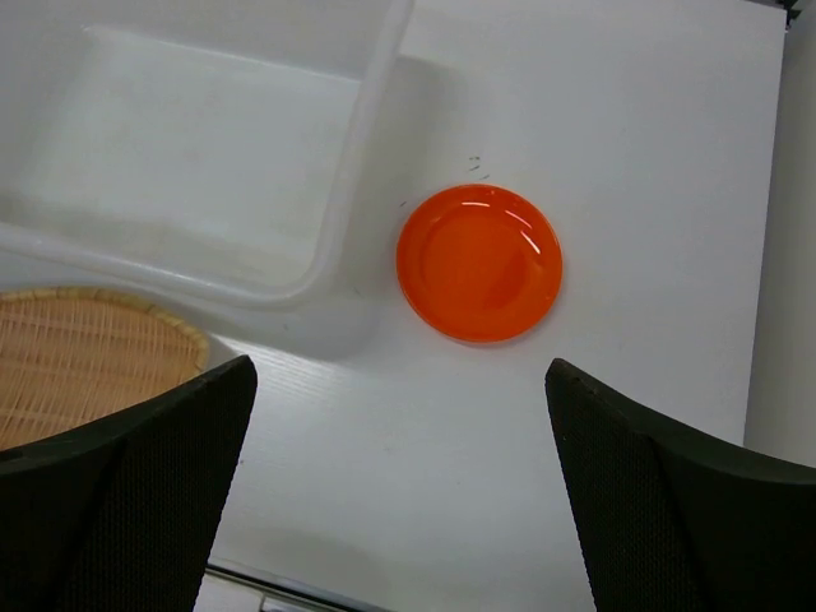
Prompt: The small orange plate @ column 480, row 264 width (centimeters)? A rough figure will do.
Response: I'd estimate 15 centimeters.

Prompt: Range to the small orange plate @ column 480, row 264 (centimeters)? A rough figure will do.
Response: 46 centimeters from the camera.

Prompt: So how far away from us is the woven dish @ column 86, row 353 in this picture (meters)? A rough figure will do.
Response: It's roughly 0.44 meters from the lens.

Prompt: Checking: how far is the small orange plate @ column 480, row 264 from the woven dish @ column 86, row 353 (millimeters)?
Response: My estimate is 359 millimeters.

